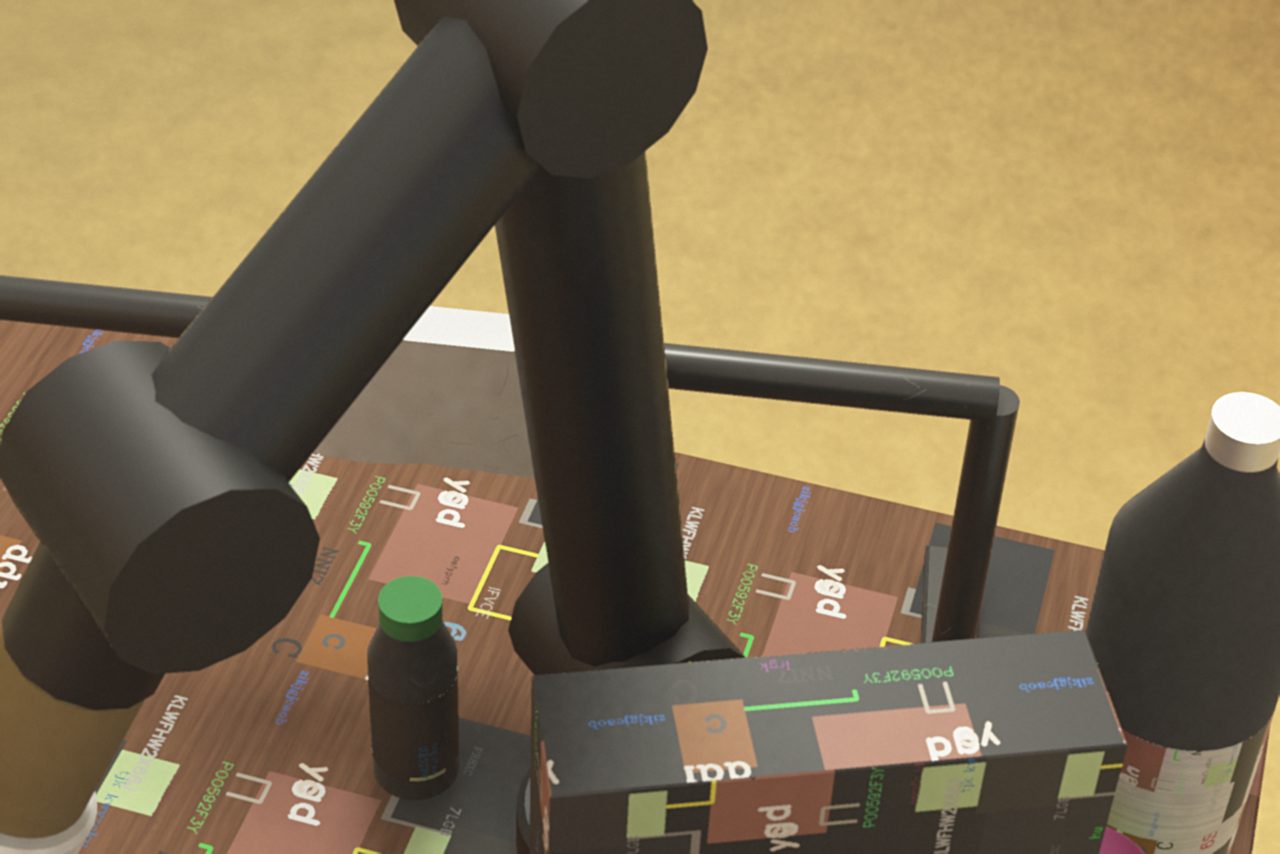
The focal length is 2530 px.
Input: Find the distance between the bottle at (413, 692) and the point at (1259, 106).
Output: around 2.05 metres
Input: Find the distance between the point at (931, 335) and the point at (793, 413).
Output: around 0.20 metres
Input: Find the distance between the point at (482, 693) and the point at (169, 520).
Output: around 0.54 metres
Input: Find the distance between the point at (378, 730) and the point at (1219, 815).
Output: around 0.40 metres
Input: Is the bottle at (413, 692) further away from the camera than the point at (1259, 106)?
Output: no
